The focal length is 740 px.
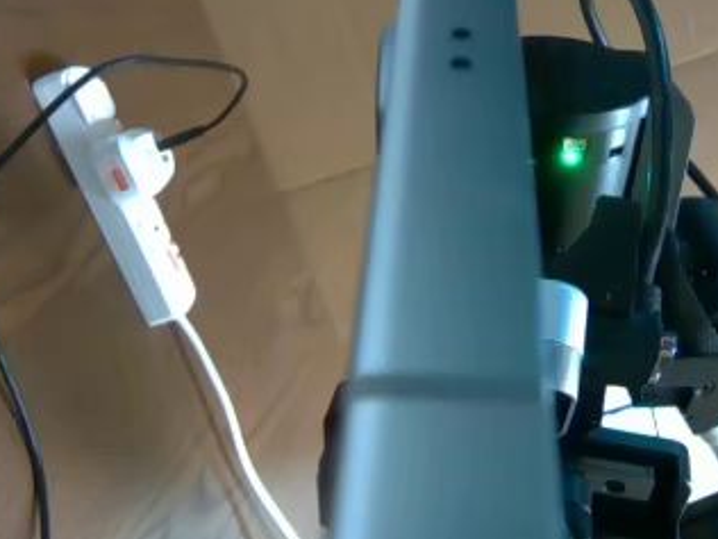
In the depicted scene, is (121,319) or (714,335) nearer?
(714,335)

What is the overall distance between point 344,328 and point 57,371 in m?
0.621

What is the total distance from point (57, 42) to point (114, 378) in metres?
0.274

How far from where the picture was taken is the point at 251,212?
0.907 meters

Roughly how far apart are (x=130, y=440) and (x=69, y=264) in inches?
5.16

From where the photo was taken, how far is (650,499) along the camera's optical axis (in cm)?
19.9

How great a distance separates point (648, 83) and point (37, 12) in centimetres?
52.7

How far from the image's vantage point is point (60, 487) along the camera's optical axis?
0.473 m

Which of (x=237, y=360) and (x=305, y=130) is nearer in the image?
(x=237, y=360)

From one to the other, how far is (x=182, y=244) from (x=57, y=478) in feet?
0.936

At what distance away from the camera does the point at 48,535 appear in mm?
453

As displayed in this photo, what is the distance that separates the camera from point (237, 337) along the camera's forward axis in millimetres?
772

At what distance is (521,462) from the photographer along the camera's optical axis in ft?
0.206

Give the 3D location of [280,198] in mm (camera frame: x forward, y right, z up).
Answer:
(1033, -104, 98)

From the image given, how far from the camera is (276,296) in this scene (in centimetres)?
90.8

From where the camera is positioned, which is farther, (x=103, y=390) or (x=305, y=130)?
(x=305, y=130)

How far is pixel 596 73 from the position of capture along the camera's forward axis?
0.742 ft

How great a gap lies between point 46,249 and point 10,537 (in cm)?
18.9

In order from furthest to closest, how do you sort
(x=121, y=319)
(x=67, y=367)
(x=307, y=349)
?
(x=307, y=349), (x=121, y=319), (x=67, y=367)

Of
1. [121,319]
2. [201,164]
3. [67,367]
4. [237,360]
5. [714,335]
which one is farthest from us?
[201,164]

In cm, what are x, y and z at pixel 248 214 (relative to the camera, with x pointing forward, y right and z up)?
(90.5, -12.8, 6.6)

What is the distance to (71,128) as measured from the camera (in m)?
0.565

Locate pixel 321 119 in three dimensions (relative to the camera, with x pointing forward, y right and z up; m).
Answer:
(0.989, -0.047, 0.200)
